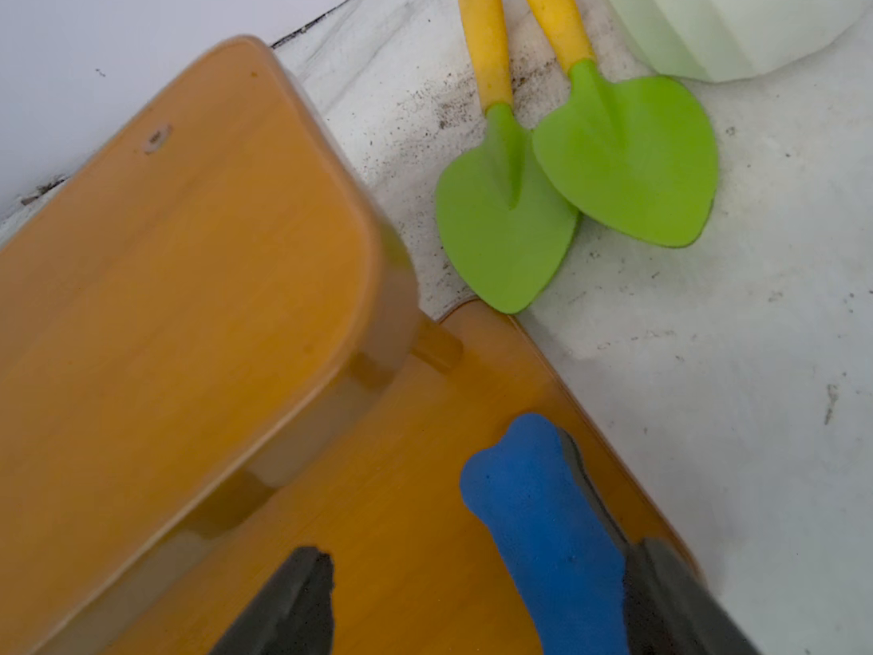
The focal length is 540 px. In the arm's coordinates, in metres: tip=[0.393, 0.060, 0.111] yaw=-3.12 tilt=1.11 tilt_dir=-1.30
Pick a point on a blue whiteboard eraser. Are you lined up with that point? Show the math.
Blue whiteboard eraser: pixel (553, 560)
Spot straight below the gripper: (586, 598)
Gap right in the image ≈ -0.008 m
Gap up in the image ≈ 0.009 m
Image right, in the arm's axes = (cos(yaw), sin(yaw)) = (cos(-3.12), sin(-3.12)) = (-1.000, -0.022)
Image up, in the arm's axes = (-sin(yaw), cos(yaw)) = (0.022, -1.000)
Move = gap right × image right + gap up × image up = -0.008 × (-1.000, -0.022) + 0.009 × (0.022, -1.000) = (0.008, -0.009) m
New position = tip + move = (0.393, 0.060) + (0.008, -0.009) = (0.401, 0.051) m
Length of the move = √(0.008² + (-0.009)²) = 0.012 m
Lined up (within 0.02 m)? 0.012 < 0.02, so yes
